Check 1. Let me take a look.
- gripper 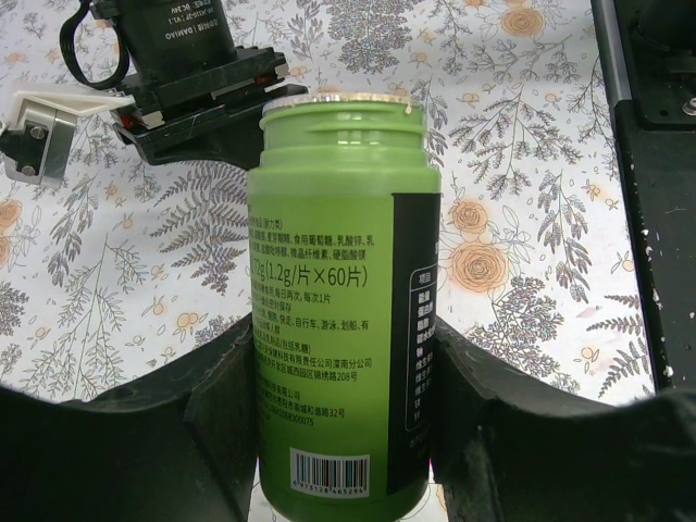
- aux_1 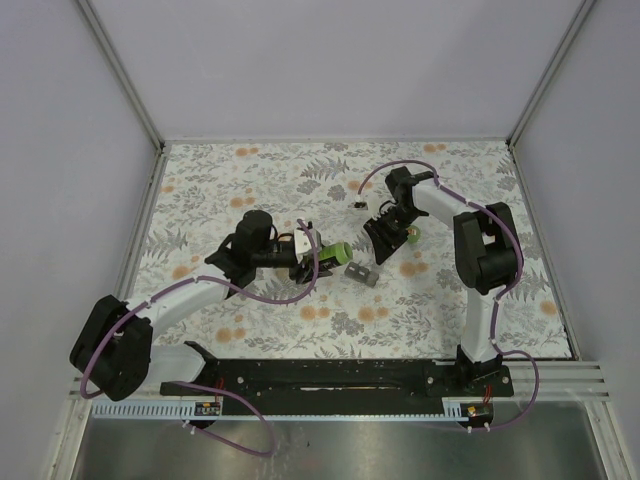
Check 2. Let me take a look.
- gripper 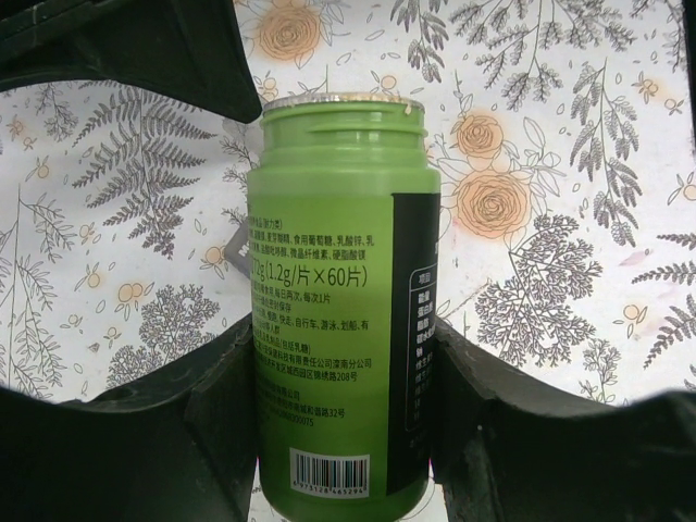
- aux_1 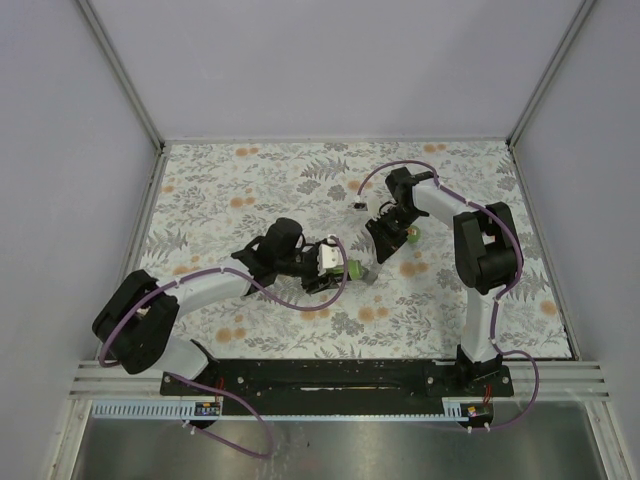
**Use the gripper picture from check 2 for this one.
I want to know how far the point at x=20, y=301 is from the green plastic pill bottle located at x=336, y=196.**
The 3D distance between the point at x=20, y=301 and the green plastic pill bottle located at x=336, y=196 comes to 27.7 centimeters.

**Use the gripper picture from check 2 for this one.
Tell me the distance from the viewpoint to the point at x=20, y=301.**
Measured from the camera, the point at x=20, y=301 is 26.8 centimeters away.

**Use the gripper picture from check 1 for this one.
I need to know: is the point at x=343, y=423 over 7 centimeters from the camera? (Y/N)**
Y.

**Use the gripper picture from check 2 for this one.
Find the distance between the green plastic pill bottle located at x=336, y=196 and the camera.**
The green plastic pill bottle located at x=336, y=196 sits 8.8 centimeters from the camera.

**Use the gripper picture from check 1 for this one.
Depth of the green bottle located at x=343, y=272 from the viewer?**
Relative to the camera, the green bottle located at x=343, y=272 sits at a depth of 9.0 centimeters.

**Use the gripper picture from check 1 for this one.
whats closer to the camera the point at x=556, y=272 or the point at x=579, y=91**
The nearer to the camera, of the point at x=556, y=272 and the point at x=579, y=91, is the point at x=556, y=272.

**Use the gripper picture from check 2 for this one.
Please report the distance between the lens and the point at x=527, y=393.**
The depth of the point at x=527, y=393 is 7.6 centimeters.

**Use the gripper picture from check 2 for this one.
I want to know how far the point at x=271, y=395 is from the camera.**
The point at x=271, y=395 is at a depth of 10.3 centimeters.

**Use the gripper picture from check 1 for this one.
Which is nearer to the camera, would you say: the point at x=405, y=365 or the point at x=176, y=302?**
Out of the point at x=405, y=365 and the point at x=176, y=302, closest to the camera is the point at x=405, y=365.

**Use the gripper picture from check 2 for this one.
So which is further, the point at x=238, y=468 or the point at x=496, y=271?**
Checking the point at x=238, y=468 against the point at x=496, y=271, the farther from the camera turns out to be the point at x=496, y=271.

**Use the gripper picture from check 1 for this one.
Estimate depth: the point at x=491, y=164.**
The depth of the point at x=491, y=164 is 34.3 centimeters.

